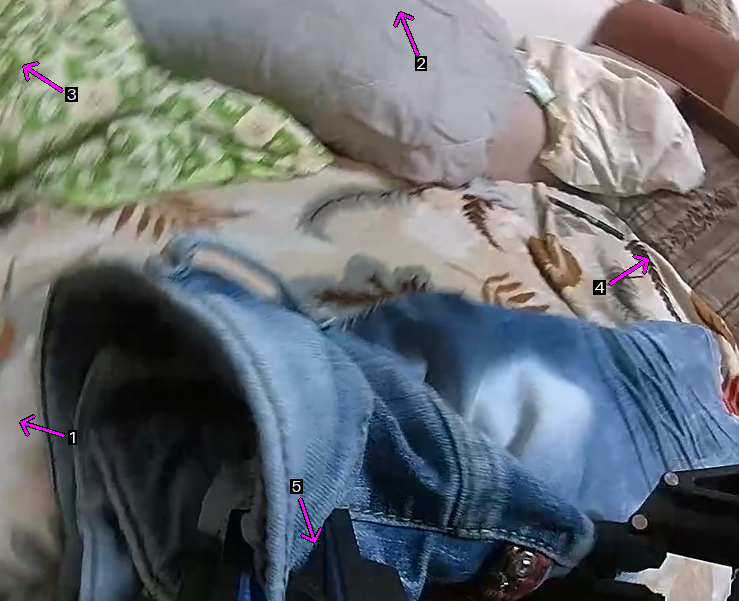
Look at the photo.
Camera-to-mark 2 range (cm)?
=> 57.1
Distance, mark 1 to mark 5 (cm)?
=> 18.2
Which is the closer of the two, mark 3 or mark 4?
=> mark 3
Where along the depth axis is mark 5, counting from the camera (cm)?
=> 9.6
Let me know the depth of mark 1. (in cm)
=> 18.8
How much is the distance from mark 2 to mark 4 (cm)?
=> 53.1
